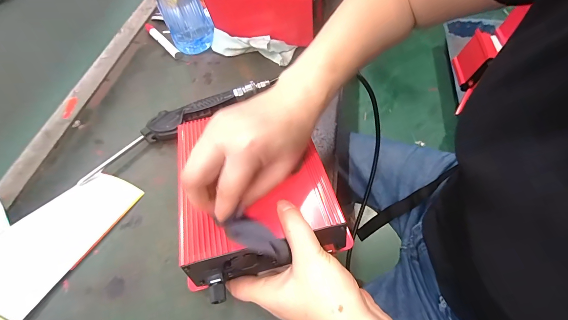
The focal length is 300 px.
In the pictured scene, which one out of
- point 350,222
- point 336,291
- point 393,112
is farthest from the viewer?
point 393,112

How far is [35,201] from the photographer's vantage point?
0.37 meters

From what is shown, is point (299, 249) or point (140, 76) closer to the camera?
point (299, 249)

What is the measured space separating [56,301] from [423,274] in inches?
17.22

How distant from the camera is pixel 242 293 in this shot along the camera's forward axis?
258 millimetres

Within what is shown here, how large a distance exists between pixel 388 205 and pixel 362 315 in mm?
365

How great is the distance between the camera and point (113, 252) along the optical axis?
1.066 feet

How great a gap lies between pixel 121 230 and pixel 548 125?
396mm

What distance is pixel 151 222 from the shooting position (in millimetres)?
344

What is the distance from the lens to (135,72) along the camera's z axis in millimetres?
504

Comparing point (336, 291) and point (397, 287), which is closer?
point (336, 291)

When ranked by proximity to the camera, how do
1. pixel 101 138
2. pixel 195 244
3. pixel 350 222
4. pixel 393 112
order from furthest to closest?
pixel 393 112, pixel 350 222, pixel 101 138, pixel 195 244

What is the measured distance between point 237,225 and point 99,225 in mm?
210

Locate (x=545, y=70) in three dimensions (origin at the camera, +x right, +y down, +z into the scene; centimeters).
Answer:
(16.5, -5.7, 18.7)

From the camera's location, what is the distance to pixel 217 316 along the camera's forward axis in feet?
0.93

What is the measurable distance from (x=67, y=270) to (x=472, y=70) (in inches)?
51.86

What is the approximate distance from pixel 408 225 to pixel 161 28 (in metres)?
0.58

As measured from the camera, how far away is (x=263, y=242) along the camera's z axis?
0.743 ft

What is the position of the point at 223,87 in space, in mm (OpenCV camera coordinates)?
(-97, -115, 473)

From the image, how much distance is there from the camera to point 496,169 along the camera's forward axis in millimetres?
201

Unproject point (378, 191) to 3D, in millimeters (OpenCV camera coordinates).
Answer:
(182, 61, 571)

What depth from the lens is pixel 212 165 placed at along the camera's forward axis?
0.22 metres

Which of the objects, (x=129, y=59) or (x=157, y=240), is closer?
(x=157, y=240)
